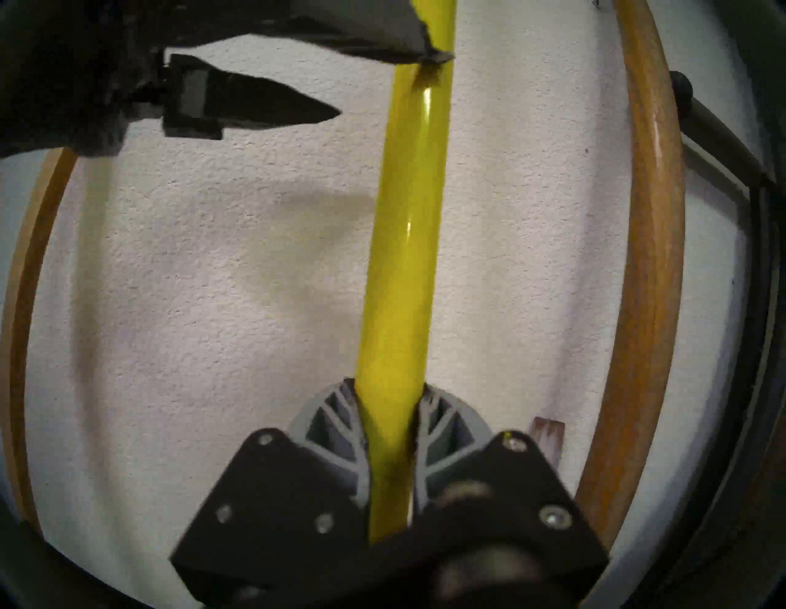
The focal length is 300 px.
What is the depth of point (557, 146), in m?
0.211
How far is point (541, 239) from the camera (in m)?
0.214
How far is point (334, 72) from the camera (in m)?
0.198
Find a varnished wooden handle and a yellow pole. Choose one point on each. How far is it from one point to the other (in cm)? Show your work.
Varnished wooden handle: pixel (645, 337), depth ≈ 14.6 cm
Yellow pole: pixel (402, 265), depth ≈ 10.5 cm
Gap in the image plane ≈ 14.0 cm
Depth gap = 14.6 − 10.5 = 4.1 cm
Straight-line distance = √(gap in the image plane² + depth gap²) = √(14.0² + 4.1²) = 14.6 cm
